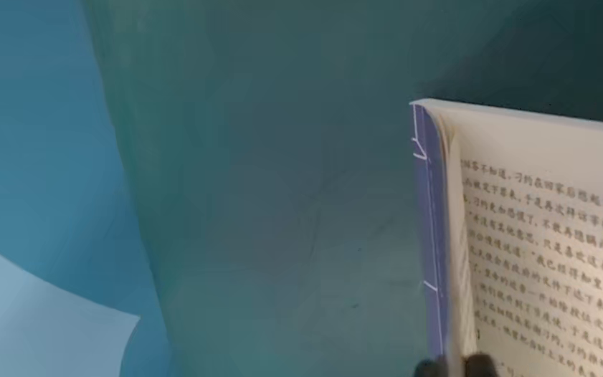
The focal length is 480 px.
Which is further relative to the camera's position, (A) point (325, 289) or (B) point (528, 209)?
(A) point (325, 289)

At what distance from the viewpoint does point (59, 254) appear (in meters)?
0.717

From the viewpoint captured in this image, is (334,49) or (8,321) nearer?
(334,49)

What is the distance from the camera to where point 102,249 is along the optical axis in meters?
0.730

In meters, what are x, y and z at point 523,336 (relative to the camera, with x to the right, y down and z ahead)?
(0.077, 0.048, 0.160)

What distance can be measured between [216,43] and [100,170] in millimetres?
443

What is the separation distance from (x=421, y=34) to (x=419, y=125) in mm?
32

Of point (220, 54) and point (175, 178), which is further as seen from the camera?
point (175, 178)

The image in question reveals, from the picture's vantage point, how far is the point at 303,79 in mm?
245

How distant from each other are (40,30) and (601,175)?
72.6 centimetres

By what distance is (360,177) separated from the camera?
222 millimetres

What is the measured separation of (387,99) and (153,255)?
51.4 centimetres

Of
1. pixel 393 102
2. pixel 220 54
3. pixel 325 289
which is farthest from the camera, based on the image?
pixel 220 54

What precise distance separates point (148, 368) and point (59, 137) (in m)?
0.303

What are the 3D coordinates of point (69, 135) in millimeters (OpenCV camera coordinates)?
(-280, -69, 713)

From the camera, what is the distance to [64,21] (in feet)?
2.304

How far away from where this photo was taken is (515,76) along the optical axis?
134mm

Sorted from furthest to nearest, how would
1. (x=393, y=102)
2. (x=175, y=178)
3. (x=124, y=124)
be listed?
1. (x=124, y=124)
2. (x=175, y=178)
3. (x=393, y=102)

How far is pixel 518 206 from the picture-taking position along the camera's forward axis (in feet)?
0.467

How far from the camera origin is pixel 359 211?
230 mm

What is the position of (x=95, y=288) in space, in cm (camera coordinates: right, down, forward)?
(-24.6, 11.2, 73.0)

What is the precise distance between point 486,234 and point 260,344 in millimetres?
269

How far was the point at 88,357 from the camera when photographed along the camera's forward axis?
0.731 meters
